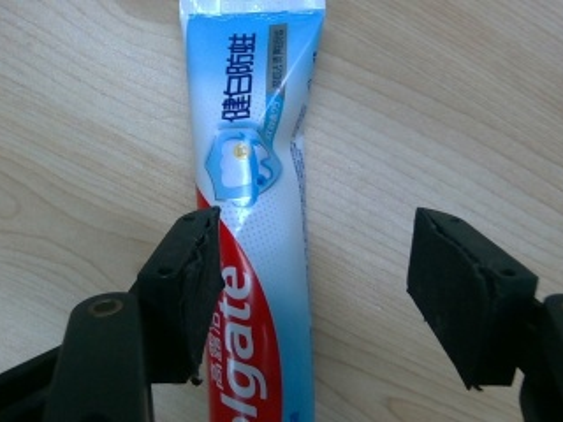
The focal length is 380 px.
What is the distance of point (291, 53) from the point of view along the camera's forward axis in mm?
144

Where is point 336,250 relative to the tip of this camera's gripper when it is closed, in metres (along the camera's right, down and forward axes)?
(0.014, 0.010, 0.050)

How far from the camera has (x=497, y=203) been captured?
168 millimetres

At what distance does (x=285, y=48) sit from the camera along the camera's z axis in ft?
0.47

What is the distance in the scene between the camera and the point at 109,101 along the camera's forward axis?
0.16 meters

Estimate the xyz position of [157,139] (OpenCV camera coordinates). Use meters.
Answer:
(-0.051, -0.030, 0.158)

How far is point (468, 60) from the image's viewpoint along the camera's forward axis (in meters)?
0.17

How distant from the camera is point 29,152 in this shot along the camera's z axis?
15.5 cm

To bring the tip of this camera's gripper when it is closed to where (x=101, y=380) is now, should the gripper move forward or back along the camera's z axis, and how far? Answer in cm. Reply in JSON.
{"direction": "back", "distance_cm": 5.9}

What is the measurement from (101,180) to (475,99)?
165mm

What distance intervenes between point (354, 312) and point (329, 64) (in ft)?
0.35

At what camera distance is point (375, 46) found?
0.17 m

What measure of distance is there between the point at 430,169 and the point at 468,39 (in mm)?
62

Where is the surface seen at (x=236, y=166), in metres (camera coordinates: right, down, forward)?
(-0.015, -0.015, 0.131)

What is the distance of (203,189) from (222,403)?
72mm

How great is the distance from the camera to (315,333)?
160 mm

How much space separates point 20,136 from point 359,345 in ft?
0.54

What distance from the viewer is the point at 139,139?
0.16 metres

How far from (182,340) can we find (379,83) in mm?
138

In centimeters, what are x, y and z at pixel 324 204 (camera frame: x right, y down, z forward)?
(1.8, -0.3, 16.3)

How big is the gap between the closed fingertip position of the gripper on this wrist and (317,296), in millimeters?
57

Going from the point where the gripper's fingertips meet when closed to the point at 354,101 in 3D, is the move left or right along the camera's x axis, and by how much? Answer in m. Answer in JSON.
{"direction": "right", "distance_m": 0.023}
